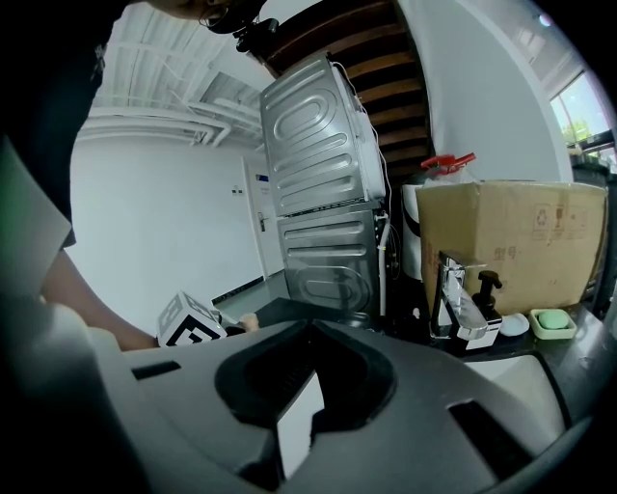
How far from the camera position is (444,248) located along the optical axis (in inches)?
11.63

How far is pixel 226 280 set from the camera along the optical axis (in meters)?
1.834

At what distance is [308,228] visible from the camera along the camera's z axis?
0.680m

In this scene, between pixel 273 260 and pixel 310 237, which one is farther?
pixel 273 260

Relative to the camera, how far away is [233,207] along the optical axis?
1.981 m

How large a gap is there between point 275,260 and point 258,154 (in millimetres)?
1976

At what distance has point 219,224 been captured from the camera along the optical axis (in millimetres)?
1795

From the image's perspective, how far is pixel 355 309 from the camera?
64.0cm

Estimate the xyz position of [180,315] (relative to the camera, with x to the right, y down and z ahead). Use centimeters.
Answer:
(-15.6, 8.3, 13.2)

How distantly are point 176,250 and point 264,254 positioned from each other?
4.375ft

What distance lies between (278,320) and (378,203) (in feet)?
1.699

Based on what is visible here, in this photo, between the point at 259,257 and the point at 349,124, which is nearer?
the point at 349,124

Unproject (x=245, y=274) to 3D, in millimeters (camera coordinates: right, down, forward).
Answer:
(-983, 412, 2095)

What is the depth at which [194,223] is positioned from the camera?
151.2 centimetres

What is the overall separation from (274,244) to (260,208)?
68.0 cm

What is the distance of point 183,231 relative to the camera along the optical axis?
1.405 meters

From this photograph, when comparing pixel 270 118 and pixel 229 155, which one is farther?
pixel 229 155

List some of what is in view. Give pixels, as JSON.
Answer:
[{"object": "brown cardboard box", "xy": [511, 242]}]
